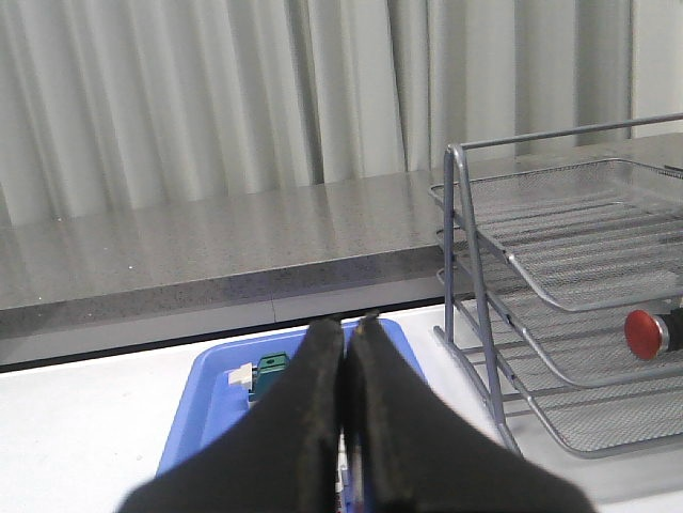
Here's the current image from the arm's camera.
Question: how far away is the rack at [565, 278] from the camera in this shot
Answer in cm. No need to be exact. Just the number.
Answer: 46

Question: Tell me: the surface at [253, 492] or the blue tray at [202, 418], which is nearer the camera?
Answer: surface at [253, 492]

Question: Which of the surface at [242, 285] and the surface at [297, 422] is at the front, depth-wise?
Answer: surface at [297, 422]

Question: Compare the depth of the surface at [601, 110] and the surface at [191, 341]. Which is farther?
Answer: surface at [601, 110]

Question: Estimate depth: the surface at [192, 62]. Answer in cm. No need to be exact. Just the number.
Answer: 130

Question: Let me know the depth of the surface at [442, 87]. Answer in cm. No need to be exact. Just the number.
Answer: 133

